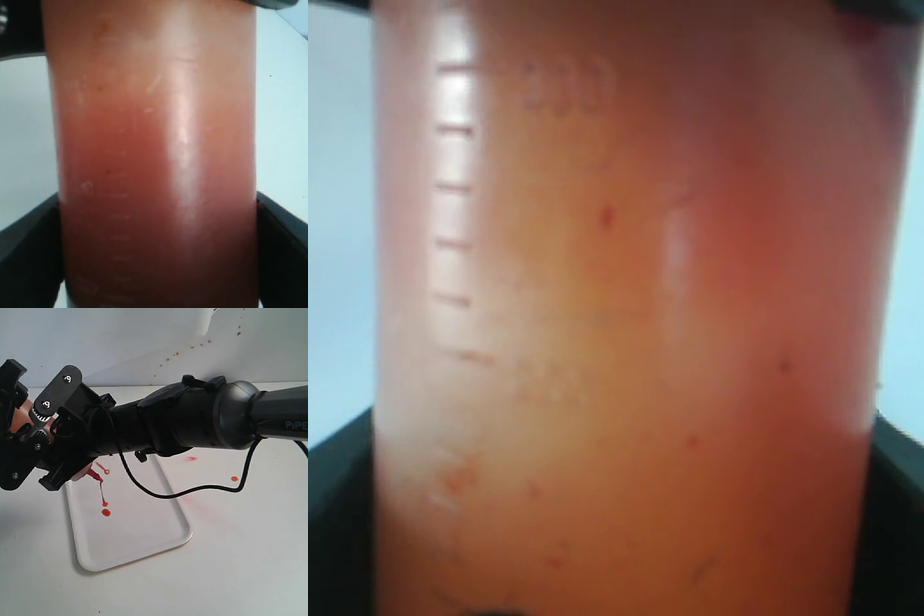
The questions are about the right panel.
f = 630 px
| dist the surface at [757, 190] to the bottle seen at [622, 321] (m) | 0.019 |
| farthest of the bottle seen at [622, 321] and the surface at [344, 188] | surface at [344, 188] |
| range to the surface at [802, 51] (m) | 0.061 |
